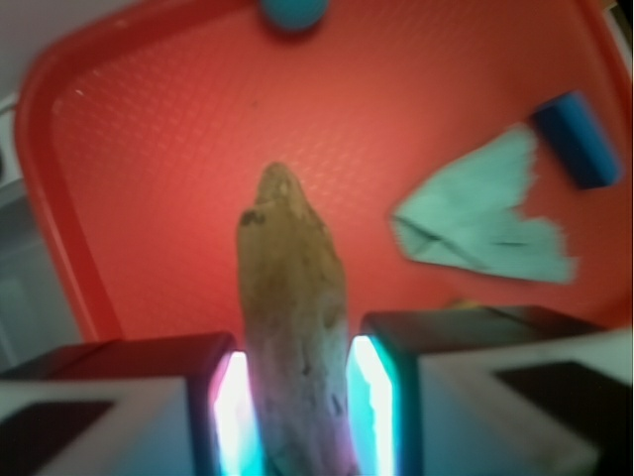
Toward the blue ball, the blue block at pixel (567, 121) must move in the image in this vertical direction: up.
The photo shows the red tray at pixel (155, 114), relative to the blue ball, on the left.
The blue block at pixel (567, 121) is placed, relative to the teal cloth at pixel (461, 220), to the right in this shot.
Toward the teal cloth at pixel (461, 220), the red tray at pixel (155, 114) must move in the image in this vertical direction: down.
